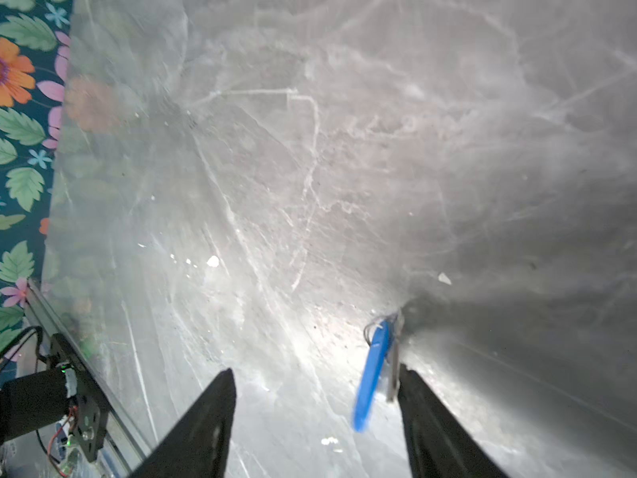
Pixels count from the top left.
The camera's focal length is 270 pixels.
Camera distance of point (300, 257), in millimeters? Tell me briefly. The camera is separated from point (300, 257) by 176 mm.
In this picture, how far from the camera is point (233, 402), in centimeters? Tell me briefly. Looking through the camera, point (233, 402) is about 7.8 cm away.
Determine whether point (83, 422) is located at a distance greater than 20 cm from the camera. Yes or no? Yes.
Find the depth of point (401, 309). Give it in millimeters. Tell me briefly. Looking through the camera, point (401, 309) is about 141 mm away.
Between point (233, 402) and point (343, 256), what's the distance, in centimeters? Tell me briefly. Between point (233, 402) and point (343, 256), the distance is 9.7 cm.
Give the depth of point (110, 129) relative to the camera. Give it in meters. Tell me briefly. The camera is separated from point (110, 129) by 0.345 m.
